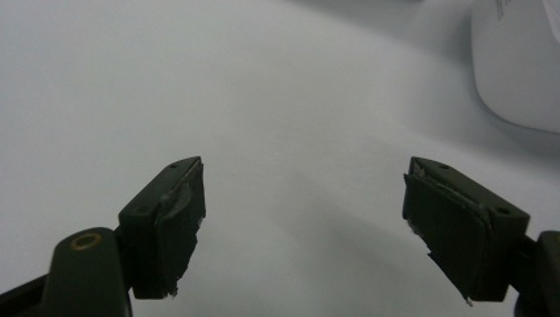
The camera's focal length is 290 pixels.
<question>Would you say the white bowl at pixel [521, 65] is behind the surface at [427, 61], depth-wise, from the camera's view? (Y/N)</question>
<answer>N</answer>
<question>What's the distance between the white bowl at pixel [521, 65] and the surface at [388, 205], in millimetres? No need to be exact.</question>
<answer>86 mm</answer>
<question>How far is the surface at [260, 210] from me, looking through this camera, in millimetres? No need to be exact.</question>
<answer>141 mm</answer>
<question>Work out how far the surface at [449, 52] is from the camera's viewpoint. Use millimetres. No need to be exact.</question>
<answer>175 mm</answer>
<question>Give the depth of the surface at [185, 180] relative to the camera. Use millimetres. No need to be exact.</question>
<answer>84 mm</answer>
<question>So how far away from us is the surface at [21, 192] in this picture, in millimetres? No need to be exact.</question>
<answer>149 mm</answer>
